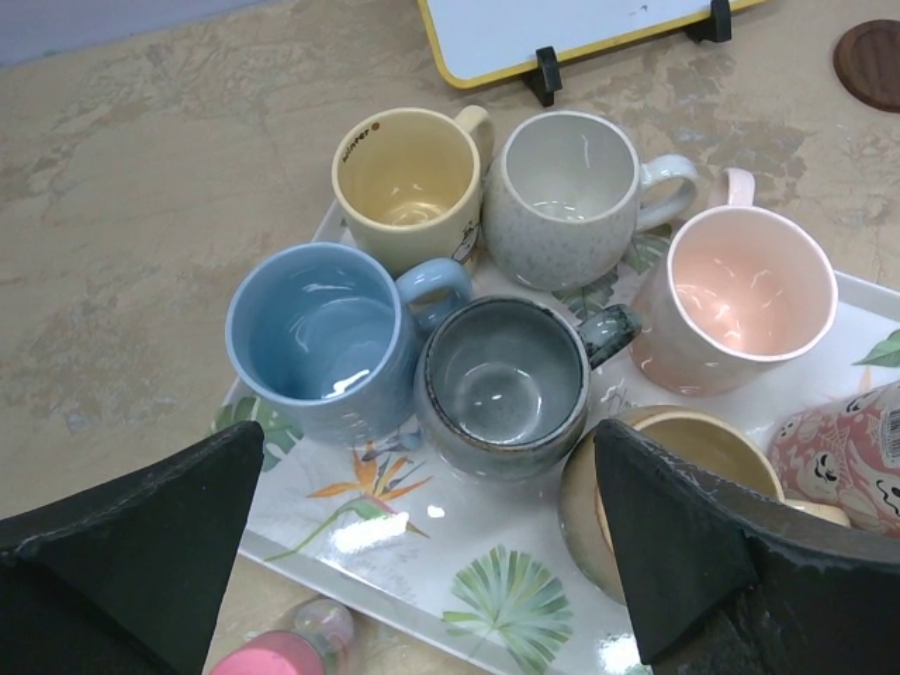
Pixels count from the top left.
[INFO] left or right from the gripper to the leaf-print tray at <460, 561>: Right
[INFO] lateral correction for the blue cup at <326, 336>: Left 7.4 cm
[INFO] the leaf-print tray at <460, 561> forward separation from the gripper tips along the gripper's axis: 3.9 cm
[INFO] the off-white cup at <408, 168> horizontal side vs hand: Left
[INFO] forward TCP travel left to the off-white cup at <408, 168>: 22.5 cm
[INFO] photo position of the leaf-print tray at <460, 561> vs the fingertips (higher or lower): Lower
